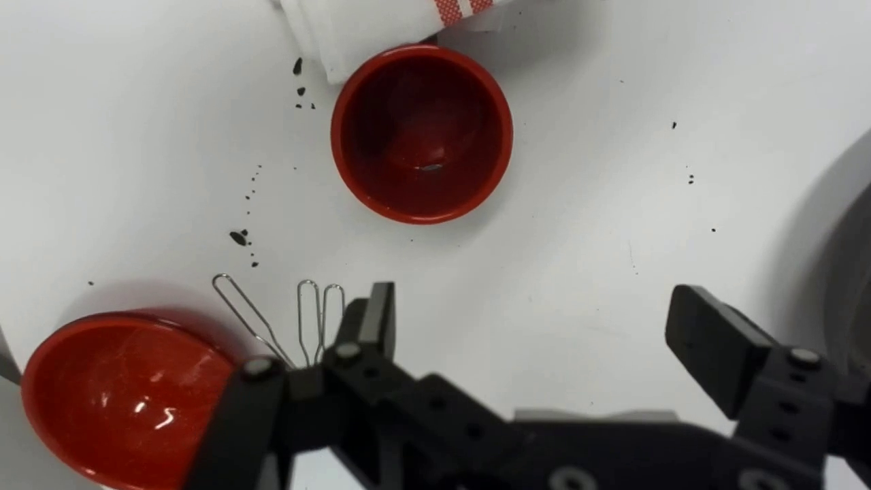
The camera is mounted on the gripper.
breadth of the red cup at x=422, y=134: 9.2 cm.
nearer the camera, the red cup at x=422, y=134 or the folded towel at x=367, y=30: The folded towel.
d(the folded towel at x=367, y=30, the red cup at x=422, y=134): 8.9 cm.
